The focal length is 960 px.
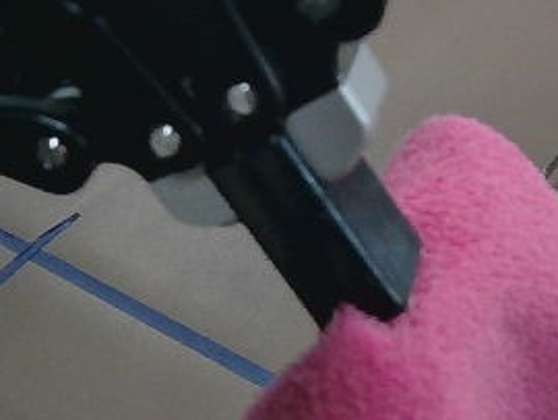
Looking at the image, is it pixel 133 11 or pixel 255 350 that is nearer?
pixel 133 11

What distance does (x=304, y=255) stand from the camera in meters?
0.18

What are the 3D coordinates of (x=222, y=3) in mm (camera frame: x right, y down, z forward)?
(-9, -33, 156)

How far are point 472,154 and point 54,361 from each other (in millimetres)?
349

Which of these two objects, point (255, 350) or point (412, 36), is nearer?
point (255, 350)

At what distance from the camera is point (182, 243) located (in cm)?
55.6

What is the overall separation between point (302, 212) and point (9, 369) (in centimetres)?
38.0

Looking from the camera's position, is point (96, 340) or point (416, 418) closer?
point (416, 418)

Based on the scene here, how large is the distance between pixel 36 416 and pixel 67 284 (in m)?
0.09

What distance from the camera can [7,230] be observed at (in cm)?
59.7

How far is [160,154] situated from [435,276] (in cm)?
6.1

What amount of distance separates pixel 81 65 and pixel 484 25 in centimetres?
53.2

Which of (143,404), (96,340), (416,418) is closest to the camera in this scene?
(416,418)

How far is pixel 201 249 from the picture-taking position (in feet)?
1.80

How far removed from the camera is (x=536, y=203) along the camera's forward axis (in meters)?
0.21

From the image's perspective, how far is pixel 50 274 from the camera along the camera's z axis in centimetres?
56.0

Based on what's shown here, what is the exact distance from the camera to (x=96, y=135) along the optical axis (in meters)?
0.17

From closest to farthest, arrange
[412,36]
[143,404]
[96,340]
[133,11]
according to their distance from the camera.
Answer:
[133,11] → [143,404] → [96,340] → [412,36]

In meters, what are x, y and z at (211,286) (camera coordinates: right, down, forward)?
(-0.037, 0.042, 0.525)

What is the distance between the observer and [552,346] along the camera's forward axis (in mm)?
199

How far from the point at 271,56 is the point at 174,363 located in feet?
1.14

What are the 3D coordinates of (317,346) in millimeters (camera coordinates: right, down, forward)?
(7, 26, 183)

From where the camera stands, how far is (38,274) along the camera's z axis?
1.844ft
